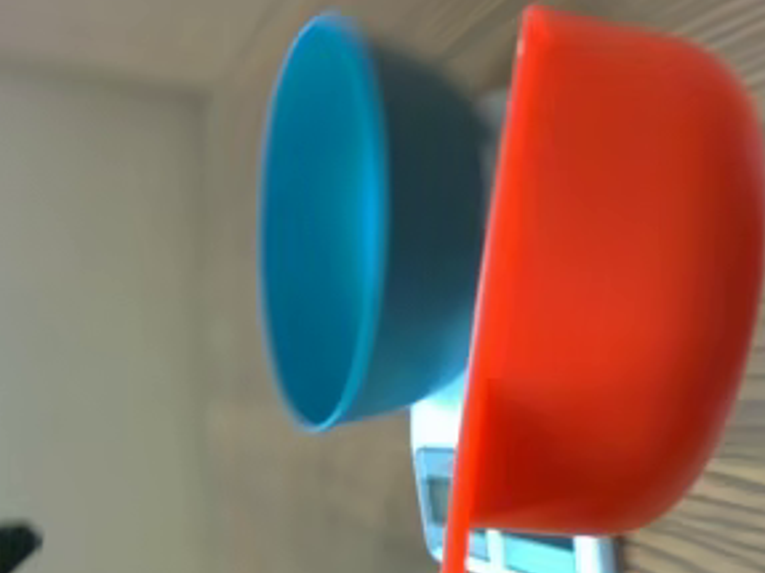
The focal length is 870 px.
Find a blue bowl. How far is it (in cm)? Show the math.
Location: (377, 134)
Edges: (362, 417), (380, 49)
Size in pixels = √((380 - 362)² + (417 - 49)²) = 368 px
Real size ≈ 13.2 cm
Depth = focal length × real size / size in pixels = 870 × 13.2 / 368 = 31.2 cm
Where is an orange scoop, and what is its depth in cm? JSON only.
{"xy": [625, 227], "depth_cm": 9.4}
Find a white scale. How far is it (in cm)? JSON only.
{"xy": [561, 569], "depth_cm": 35.4}
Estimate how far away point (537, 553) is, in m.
0.368
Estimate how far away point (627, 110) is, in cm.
9.6
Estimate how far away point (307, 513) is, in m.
0.722
